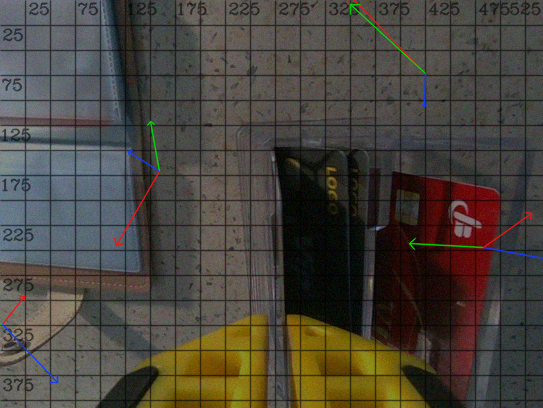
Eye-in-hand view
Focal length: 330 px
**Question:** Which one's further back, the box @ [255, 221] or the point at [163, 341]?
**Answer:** The point at [163, 341], by depth.

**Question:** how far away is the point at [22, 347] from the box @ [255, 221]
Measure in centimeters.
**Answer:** I'd say 12.0 centimetres.

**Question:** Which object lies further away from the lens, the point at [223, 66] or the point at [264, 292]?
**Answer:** The point at [264, 292] is deeper.

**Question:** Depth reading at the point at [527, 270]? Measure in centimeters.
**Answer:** Roughly 15.2 centimetres.

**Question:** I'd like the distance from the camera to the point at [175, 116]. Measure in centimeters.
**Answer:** Approximately 14.6 centimetres.

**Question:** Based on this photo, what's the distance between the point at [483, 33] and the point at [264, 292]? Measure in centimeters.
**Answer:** Looks like 14.4 centimetres.

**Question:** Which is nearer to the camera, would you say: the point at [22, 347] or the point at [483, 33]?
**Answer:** The point at [483, 33], by the look of it.

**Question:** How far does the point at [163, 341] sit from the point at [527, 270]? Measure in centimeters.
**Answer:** Close to 19.0 centimetres.

